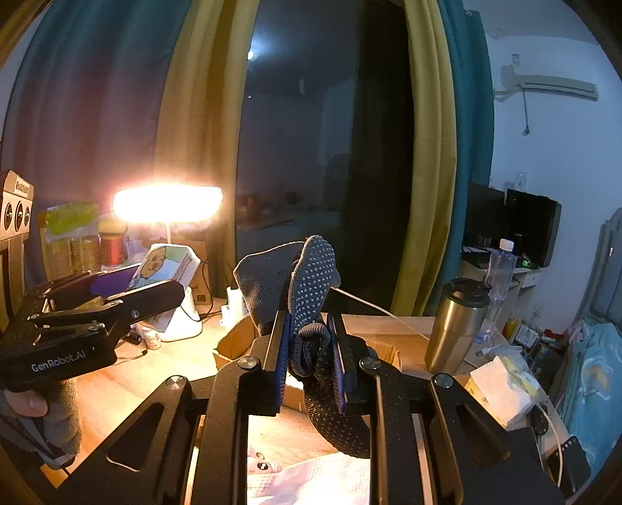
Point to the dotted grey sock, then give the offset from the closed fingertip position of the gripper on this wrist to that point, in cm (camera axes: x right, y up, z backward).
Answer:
(311,295), offset (0.1, 1.3, -0.3)

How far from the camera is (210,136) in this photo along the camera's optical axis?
550 millimetres

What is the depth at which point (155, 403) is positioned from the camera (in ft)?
0.164

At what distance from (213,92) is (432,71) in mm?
815

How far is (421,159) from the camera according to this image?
0.779 meters

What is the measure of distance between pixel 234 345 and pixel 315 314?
11.67 inches

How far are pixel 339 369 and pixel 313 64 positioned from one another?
1040mm

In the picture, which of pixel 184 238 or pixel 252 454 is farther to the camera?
pixel 184 238

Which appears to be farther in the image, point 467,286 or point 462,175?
point 462,175

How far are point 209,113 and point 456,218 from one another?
0.984m

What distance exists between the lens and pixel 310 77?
753 mm

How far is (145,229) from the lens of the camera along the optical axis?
473mm

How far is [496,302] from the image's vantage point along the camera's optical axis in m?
0.379

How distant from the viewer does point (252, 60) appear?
2.116 ft

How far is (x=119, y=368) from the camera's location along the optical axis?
289mm

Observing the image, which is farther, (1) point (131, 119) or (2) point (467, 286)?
(1) point (131, 119)

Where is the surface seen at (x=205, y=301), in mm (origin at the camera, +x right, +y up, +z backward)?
(-249, -115, -538)

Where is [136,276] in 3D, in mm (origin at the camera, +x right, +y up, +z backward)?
(-129, -17, -146)
